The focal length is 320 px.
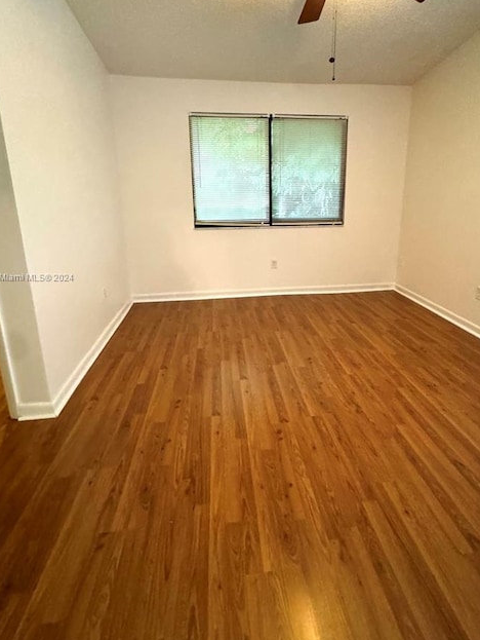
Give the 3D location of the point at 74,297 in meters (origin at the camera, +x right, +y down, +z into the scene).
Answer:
(-1.14, -0.19, 2.35)

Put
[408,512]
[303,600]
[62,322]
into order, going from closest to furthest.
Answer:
[303,600]
[408,512]
[62,322]

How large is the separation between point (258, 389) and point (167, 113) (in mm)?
2997

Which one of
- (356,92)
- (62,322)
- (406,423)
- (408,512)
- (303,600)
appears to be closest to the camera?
(303,600)

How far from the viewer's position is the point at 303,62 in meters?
2.76

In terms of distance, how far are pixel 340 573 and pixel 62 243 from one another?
2231mm

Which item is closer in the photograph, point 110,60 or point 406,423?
point 406,423

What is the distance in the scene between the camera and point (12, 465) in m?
1.74

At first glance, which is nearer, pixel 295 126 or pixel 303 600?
pixel 303 600

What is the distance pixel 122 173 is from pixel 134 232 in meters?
0.65

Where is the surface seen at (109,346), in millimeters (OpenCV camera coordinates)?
(-1088, 186, 2889)

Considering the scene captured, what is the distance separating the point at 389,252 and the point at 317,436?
300cm

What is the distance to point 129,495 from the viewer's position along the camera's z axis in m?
1.54

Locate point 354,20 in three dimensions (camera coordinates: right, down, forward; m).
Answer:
(0.92, -2.41, 2.17)

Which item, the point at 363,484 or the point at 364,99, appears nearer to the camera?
the point at 363,484

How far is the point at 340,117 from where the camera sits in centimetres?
330

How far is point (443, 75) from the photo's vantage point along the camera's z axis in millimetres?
2673

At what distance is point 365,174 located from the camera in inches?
138

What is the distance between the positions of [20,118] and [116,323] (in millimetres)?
1963

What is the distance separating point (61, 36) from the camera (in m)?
2.05

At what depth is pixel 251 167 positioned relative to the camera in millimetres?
3476

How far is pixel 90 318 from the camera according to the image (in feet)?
8.74

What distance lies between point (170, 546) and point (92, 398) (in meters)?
1.18
